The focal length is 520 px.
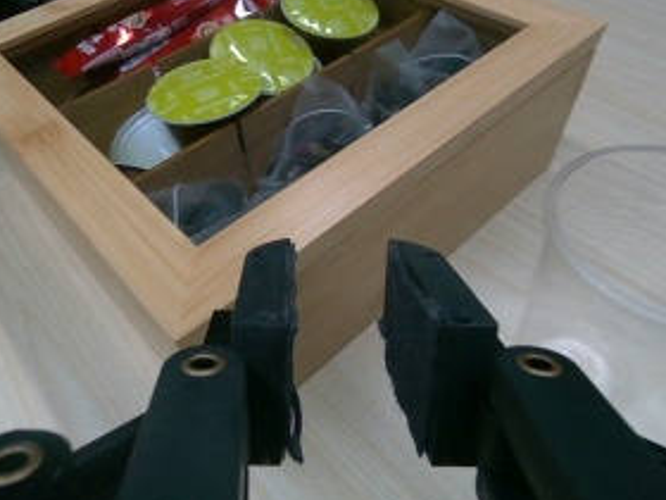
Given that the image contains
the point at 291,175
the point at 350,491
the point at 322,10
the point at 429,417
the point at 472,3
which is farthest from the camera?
the point at 322,10

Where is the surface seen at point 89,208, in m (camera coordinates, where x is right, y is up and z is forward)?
(-0.084, 0.014, 0.171)

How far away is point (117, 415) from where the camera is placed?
21.5cm

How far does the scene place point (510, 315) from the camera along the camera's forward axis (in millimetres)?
245

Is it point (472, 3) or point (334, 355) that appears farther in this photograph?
point (472, 3)

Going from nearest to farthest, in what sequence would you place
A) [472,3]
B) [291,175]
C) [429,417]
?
[429,417], [291,175], [472,3]

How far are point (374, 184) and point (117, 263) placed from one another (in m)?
0.09

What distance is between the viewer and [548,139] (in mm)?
276

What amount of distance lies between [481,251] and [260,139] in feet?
0.41

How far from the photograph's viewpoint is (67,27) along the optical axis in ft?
0.84

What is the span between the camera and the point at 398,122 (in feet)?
0.65

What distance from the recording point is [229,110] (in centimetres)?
21.4

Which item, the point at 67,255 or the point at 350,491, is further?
the point at 67,255

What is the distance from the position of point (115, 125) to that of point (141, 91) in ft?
0.07

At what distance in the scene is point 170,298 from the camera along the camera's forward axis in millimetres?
149

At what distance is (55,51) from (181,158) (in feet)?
0.38

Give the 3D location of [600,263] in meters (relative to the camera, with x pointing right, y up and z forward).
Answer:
(0.100, -0.005, 0.202)

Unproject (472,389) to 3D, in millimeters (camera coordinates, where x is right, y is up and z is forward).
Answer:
(20, -21, 78)

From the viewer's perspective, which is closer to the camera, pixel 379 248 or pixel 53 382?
pixel 379 248

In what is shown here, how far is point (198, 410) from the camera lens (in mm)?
60

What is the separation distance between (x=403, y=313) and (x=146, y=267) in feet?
0.31

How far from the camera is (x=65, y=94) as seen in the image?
0.26 meters

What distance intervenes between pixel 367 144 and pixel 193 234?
7.4cm
